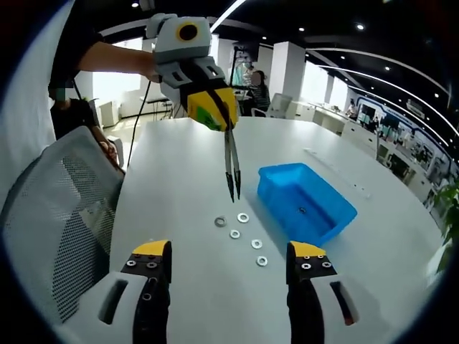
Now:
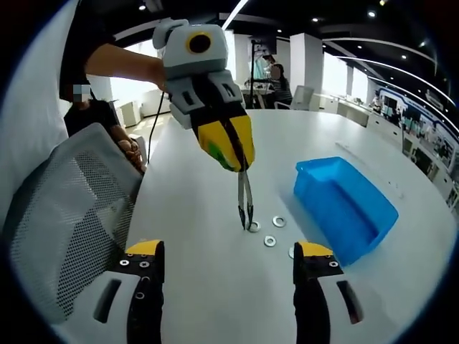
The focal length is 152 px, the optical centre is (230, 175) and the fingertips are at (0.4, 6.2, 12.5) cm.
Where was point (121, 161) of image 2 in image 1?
[104, 163]
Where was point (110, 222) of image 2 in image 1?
[90, 224]
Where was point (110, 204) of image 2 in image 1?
[88, 207]
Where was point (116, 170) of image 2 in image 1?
[99, 172]
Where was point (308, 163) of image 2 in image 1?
[271, 168]
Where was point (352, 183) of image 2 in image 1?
[314, 186]
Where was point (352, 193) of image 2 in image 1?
[313, 195]
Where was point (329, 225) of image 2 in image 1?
[288, 221]
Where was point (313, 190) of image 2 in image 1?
[274, 193]
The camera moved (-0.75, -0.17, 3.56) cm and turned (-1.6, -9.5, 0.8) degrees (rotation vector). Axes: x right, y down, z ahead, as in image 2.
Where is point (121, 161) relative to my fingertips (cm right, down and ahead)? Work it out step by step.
Match in image 1: (104, 163)
Lens distortion: too large to triangulate
Estimated depth ~ 23.9 cm
Right of the camera ~ -21.2 cm
Down from the camera ~ -2.7 cm
From the fingertips = (right, down, depth) - fingertips = (-21.2, -2.7, 23.9) - (0.4, 6.2, 12.5) = (-21.6, -8.9, 11.4) cm
If I closed now, would that point be between the fingertips? no
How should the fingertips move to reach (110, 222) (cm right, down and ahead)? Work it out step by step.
Match in image 1: (90, 224)
Lens distortion: too large to triangulate
Estimated depth ~ 17.1 cm
Right of the camera ~ -18.4 cm
Down from the camera ~ 7.3 cm
From the fingertips = (right, down, depth) - fingertips = (-18.4, 7.3, 17.1) - (0.4, 6.2, 12.5) = (-18.8, 1.1, 4.6) cm
If I closed now, would that point be between the fingertips? no
